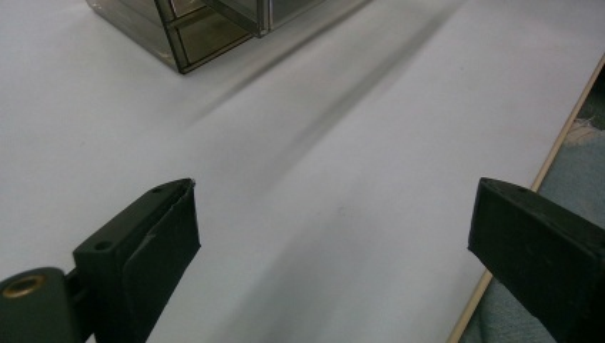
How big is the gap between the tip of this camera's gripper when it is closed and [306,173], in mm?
67

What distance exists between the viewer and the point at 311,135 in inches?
7.71

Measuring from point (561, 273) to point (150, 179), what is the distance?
0.585ft

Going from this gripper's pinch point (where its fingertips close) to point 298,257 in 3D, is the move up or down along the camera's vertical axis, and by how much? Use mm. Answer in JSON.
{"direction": "down", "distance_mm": 35}

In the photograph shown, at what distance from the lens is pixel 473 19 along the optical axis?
0.28 m

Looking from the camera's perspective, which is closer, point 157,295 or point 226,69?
point 157,295

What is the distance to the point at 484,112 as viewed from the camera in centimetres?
21.3

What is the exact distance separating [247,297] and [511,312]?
124 mm

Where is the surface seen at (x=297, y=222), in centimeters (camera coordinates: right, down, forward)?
(-0.3, 2.6, 16.2)

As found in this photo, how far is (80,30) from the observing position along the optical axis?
249 millimetres

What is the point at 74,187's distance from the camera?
16.9 cm

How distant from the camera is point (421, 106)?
21.4cm

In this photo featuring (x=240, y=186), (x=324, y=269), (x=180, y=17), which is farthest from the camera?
(x=180, y=17)

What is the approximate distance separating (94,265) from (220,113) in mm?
157

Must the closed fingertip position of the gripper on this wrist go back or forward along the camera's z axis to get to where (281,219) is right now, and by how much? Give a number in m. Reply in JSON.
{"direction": "forward", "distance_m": 0.050}

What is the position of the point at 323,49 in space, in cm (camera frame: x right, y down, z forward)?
(1.6, -9.7, 24.5)

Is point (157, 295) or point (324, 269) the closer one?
point (157, 295)

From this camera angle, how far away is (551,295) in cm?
6.7

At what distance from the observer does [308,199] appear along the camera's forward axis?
17.0 cm

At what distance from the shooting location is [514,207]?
7.6cm

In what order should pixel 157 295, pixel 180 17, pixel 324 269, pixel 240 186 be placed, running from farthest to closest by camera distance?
1. pixel 180 17
2. pixel 240 186
3. pixel 324 269
4. pixel 157 295

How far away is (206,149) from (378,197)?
4.15 inches

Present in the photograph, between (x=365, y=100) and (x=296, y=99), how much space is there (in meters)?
0.05

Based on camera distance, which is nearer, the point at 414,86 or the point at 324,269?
the point at 324,269

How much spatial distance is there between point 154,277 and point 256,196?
10.1cm

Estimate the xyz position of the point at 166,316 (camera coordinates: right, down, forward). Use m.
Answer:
(-0.060, 0.063, 0.135)

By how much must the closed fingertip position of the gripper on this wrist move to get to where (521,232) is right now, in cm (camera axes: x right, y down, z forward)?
(4.4, 0.7, -3.9)
